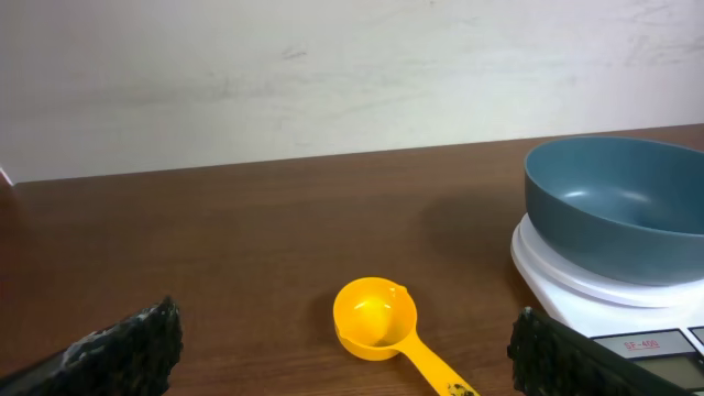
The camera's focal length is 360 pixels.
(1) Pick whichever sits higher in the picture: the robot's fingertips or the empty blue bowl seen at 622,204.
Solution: the empty blue bowl seen at 622,204
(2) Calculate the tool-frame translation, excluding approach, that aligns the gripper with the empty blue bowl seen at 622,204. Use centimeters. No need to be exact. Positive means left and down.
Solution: -27, 9
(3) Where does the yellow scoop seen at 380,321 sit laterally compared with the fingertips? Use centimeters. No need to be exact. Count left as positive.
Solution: -2
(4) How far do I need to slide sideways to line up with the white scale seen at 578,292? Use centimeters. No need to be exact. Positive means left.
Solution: -18
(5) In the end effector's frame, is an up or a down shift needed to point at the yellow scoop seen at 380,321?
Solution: down
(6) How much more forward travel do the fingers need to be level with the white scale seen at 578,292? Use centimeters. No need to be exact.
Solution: 15
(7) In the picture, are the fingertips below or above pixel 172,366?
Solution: above
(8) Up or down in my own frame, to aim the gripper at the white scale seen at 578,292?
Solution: down
